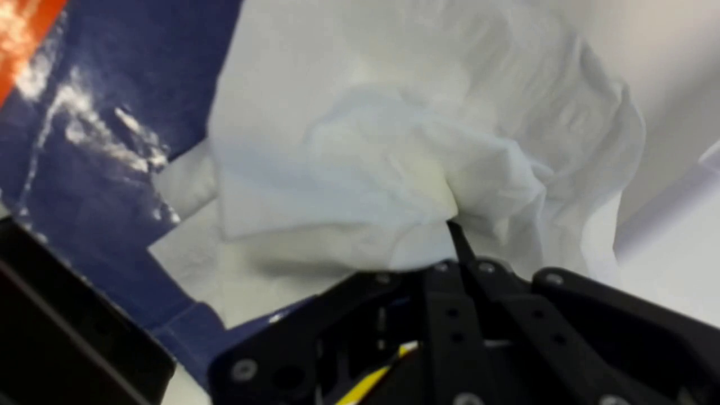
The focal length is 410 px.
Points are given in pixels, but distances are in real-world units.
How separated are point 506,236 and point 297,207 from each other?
0.244 ft

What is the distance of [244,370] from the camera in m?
0.09

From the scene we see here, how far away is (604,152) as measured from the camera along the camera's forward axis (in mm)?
148

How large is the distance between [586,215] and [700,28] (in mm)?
114

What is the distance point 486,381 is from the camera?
74 mm

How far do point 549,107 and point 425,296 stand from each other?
0.09 metres

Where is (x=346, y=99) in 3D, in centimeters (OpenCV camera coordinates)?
(-0.6, -3.5, 13.7)

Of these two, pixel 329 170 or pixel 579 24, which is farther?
pixel 579 24

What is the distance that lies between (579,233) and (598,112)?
4.4 centimetres

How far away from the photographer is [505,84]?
5.60 inches

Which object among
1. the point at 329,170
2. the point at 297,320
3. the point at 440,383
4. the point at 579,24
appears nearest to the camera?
the point at 440,383

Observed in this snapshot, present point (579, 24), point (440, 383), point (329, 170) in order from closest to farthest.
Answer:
1. point (440, 383)
2. point (329, 170)
3. point (579, 24)

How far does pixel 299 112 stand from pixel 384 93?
0.03 m

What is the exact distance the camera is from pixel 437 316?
0.315 feet

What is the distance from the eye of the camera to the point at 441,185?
0.14m

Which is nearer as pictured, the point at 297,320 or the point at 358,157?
the point at 297,320

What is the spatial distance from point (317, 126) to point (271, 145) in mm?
16

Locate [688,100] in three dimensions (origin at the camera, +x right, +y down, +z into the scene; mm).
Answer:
(157, -50, 199)

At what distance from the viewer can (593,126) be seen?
0.15 m

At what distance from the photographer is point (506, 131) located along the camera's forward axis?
14.6 centimetres

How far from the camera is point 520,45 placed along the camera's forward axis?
139mm

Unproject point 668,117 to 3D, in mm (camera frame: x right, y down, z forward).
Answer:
(151, -43, 204)

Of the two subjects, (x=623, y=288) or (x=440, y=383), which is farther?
(x=623, y=288)
